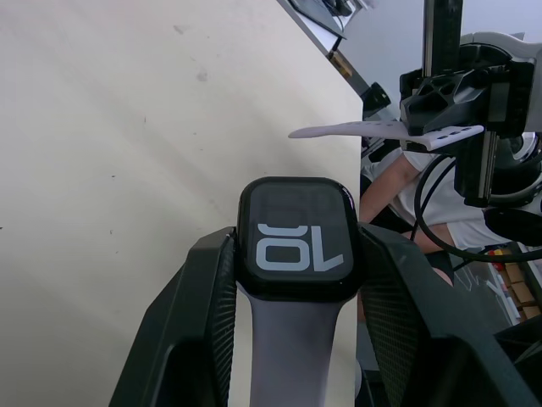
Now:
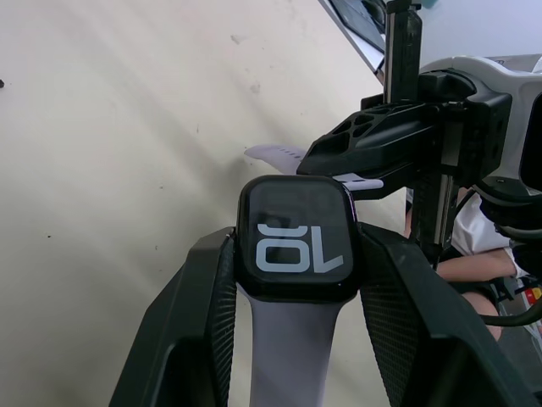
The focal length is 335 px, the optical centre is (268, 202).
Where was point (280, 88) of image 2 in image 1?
[230, 75]
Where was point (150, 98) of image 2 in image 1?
[94, 92]
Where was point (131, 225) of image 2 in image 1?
[85, 214]
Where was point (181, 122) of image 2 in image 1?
[129, 114]
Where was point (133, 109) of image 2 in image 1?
[78, 104]
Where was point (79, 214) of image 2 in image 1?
[30, 207]
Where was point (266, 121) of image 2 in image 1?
[217, 108]
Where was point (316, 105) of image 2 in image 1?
[268, 90]
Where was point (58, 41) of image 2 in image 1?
out of view
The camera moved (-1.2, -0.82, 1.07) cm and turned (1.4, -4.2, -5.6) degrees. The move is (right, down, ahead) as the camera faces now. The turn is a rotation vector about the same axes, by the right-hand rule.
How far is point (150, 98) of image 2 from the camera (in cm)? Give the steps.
In image 1: (94, 92)
Lens distortion: small
With the camera's turn undone = (94, 92) rotated by (-1.4, 4.2, 5.6) degrees = (136, 90)
Disparity in x = 136 − 150 = -14 px
Pixels from centre = 136 − 268 = -132 px
Depth = (focal length × move right − pixels from centre × move ahead) / disparity = (335 × (-1.2) − (-132) × 1.07) / (-14) = (-402 − (-141.24)) / (-14) = -260.76 / (-14) = 18.6 cm
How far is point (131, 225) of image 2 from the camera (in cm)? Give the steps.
In image 1: (85, 214)
Lens distortion: small
With the camera's turn undone = (85, 214) rotated by (-1.4, 4.2, 5.6) degrees = (115, 205)
Disparity in y = 205 − 225 = -20 px
Pixels from centre = 205 − 202 = 3 px
Depth = (focal length × move down − pixels from centre × move ahead) / disparity = (335 × (-0.82) − 3 × 1.07) / (-20) = (-274.7 − 3.21) / (-20) = -277.91 / (-20) = 13.9 cm
